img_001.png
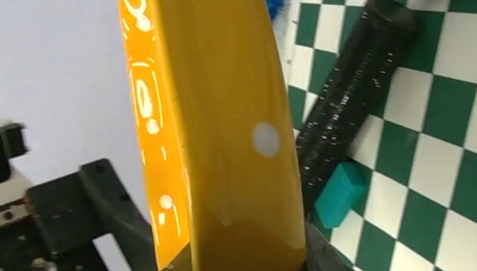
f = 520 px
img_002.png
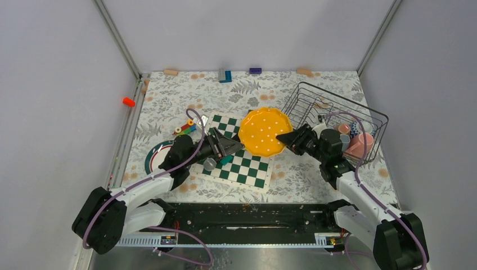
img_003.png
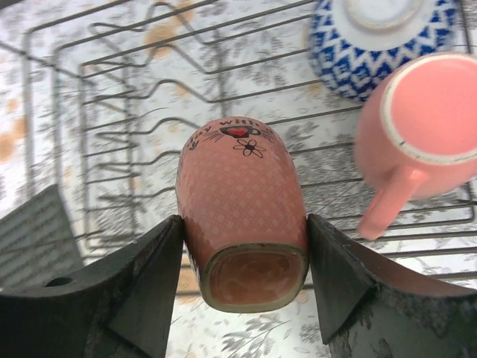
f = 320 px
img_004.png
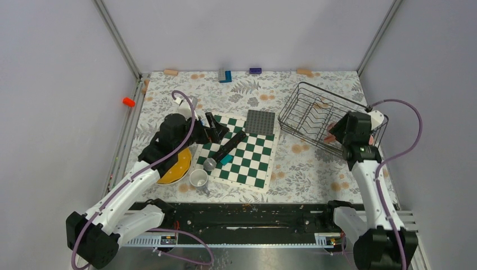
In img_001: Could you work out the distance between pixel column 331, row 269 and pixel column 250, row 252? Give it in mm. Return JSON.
{"result_mm": 17}
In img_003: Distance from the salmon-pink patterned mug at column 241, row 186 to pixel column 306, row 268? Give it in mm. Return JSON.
{"result_mm": 42}
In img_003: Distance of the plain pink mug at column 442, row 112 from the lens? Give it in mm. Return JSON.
{"result_mm": 154}
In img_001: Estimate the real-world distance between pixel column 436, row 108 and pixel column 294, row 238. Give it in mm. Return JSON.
{"result_mm": 235}
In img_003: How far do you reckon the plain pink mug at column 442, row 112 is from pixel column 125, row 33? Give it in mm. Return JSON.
{"result_mm": 355}
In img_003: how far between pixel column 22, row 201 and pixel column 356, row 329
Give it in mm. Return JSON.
{"result_mm": 457}
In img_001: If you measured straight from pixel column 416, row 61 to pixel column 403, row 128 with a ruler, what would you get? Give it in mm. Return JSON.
{"result_mm": 44}
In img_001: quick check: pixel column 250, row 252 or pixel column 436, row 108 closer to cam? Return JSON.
{"result": "pixel column 250, row 252"}
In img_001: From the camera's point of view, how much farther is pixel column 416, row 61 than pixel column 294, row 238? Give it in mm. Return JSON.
{"result_mm": 223}
